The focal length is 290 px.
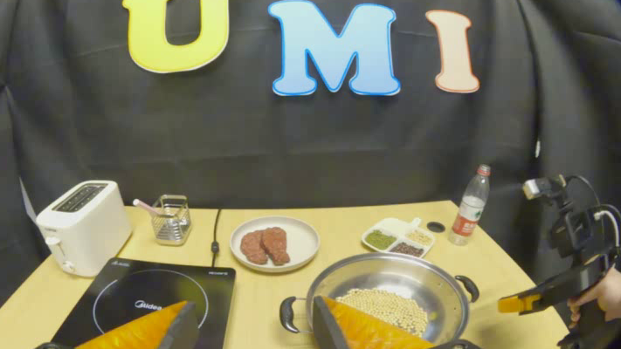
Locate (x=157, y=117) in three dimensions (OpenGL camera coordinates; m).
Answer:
(-0.438, 0.191, -0.706)

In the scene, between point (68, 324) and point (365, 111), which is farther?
point (365, 111)

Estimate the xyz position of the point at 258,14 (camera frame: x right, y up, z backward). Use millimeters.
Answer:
(-122, 510, -654)

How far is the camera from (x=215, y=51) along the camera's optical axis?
26.28 inches

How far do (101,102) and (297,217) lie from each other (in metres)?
0.734

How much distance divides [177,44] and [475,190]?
92.8 cm

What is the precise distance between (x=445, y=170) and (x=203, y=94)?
858 mm

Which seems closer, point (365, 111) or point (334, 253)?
point (334, 253)

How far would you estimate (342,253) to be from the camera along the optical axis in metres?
0.662

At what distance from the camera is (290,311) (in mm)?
383

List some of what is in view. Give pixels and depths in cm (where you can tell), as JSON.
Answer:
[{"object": "steel pot", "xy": [389, 284], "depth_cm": 51.9}, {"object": "small wire basket", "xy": [171, 220]}, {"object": "white toaster", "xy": [83, 225], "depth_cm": 41.6}, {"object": "black induction cooktop", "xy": [136, 284], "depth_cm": 40.9}]

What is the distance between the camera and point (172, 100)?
2.289 feet

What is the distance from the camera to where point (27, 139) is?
1.999 feet

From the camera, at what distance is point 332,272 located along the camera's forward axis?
49.1cm

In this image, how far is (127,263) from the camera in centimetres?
46.5

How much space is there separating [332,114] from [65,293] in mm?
864

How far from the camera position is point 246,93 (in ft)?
2.401

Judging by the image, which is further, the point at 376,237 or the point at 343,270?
the point at 376,237
